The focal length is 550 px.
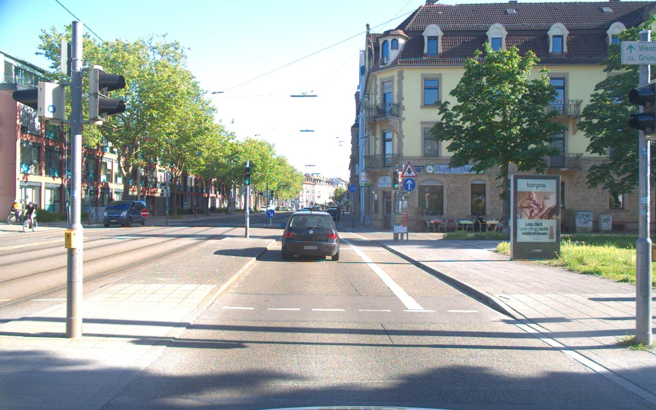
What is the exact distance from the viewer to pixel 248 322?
24.5 feet

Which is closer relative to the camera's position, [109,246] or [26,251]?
[26,251]

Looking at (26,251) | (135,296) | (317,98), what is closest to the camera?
(135,296)

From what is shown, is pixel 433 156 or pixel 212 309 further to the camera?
pixel 433 156

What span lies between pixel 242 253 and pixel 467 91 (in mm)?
14460

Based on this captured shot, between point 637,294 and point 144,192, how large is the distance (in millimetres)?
70322

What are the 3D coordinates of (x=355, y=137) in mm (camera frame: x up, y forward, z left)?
(7916, 71334, -2831)

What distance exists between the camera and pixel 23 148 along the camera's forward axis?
4555 centimetres

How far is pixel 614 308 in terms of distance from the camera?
27.5 feet

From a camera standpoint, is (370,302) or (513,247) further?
(513,247)

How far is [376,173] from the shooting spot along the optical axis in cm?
4174

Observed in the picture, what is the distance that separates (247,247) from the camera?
64.9ft

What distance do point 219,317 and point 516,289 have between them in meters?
5.59

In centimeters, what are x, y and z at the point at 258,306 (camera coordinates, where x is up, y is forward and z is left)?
(-158, 873, 118)

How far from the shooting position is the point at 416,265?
1550cm

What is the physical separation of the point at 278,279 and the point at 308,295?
217cm

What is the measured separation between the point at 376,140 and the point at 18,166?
28.9 meters

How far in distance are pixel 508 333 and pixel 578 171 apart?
114 ft

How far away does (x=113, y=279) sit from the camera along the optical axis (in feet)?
38.3

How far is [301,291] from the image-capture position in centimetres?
1037

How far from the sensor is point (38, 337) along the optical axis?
6.32m

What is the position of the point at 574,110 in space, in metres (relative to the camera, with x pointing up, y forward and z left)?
(6.20, 39.29, -17.15)

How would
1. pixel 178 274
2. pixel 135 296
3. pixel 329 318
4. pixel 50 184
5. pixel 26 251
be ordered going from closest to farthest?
pixel 329 318, pixel 135 296, pixel 178 274, pixel 26 251, pixel 50 184
